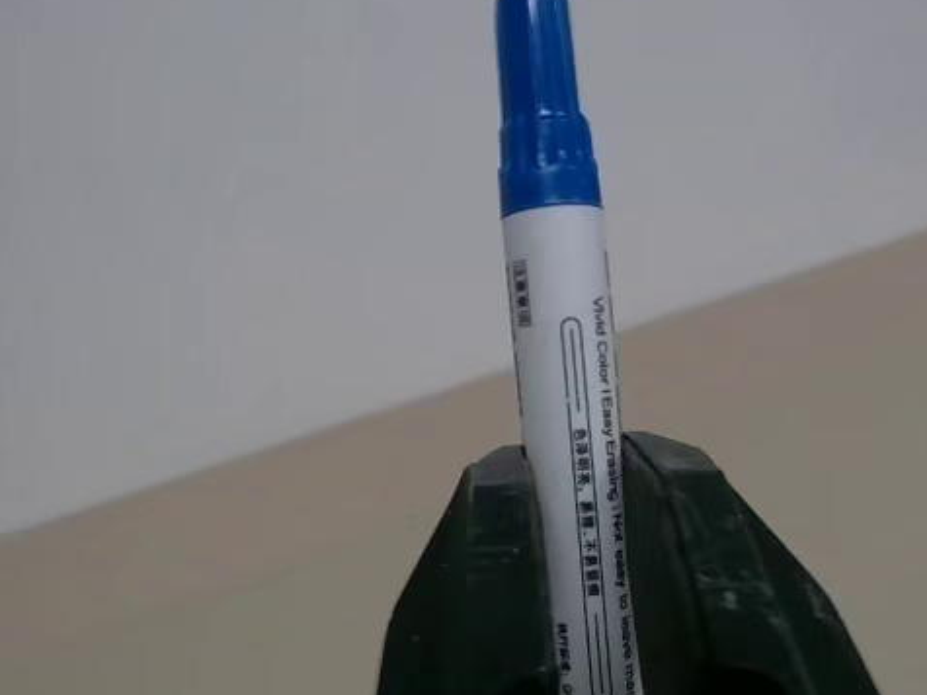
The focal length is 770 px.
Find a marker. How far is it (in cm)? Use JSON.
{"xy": [547, 180], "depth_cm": 9.4}
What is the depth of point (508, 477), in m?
0.083
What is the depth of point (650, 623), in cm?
7.9
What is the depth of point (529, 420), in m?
0.095
